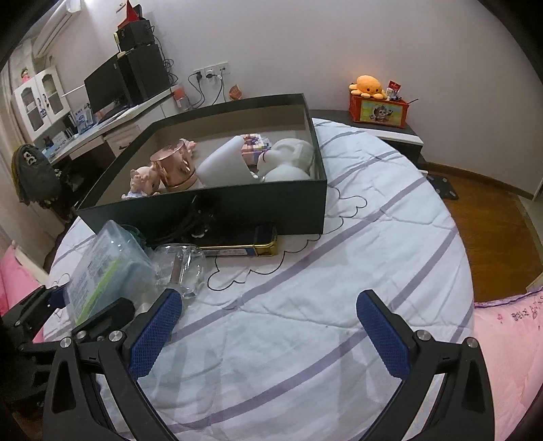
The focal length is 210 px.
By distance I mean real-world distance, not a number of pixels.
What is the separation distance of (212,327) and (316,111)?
134.2 cm

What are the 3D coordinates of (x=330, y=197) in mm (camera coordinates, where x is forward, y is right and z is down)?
(196, 61, -34)

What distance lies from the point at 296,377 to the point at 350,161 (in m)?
0.227

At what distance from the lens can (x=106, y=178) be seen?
0.734ft

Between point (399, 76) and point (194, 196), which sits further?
point (399, 76)

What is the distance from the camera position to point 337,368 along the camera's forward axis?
10.4 centimetres

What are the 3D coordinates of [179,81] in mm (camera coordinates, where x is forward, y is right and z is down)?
(1072, -611, -1047)

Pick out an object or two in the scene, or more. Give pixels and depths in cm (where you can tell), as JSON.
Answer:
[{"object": "white striped spread", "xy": [339, 271], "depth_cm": 14.7}, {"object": "black cord", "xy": [200, 217]}, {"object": "gold-edged tin", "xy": [245, 248], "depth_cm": 16.3}, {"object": "glass jar", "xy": [185, 268]}]

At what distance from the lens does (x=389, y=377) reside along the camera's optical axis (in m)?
0.092

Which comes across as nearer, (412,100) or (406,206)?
(406,206)

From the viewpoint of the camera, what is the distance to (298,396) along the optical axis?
0.317 ft

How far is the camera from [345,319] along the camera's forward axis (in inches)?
4.90

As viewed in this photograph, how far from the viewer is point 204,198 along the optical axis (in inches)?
5.81

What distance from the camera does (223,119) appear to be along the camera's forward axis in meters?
0.312

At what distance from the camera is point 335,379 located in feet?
0.328

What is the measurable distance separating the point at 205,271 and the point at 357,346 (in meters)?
0.129

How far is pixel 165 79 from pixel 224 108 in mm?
1213

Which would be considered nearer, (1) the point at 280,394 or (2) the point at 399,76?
(1) the point at 280,394
